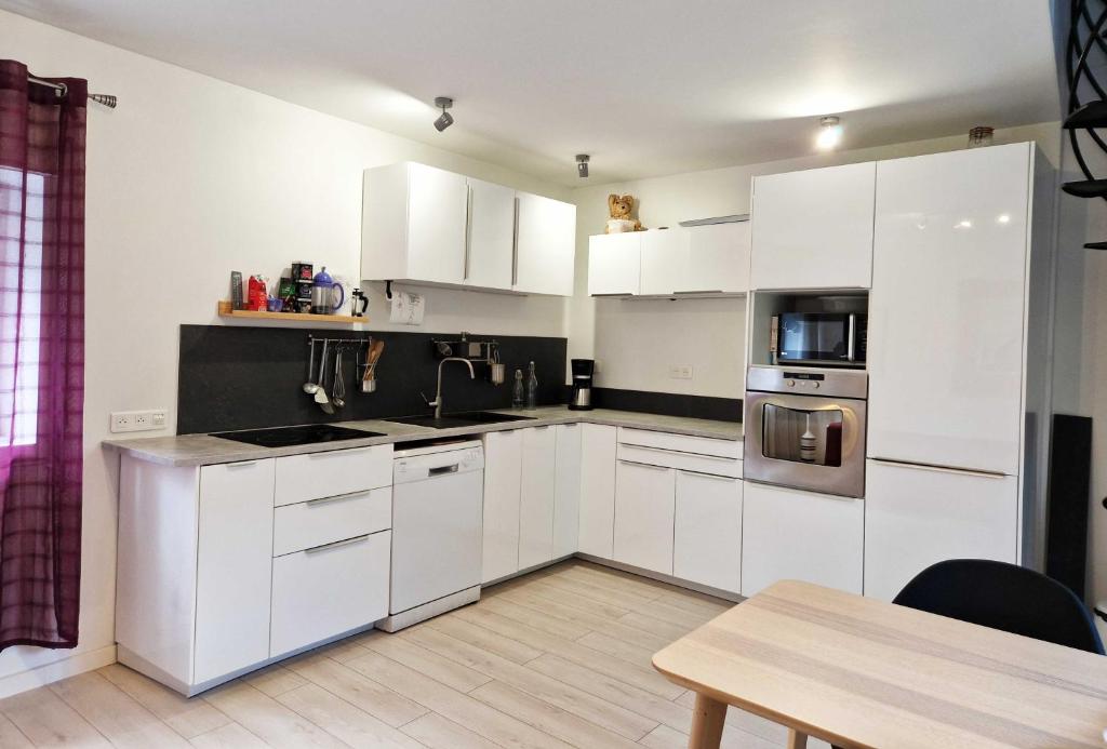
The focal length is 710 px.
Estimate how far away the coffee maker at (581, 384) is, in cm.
487.5
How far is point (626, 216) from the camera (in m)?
4.70
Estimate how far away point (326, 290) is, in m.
3.51
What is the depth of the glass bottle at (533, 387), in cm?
480.1
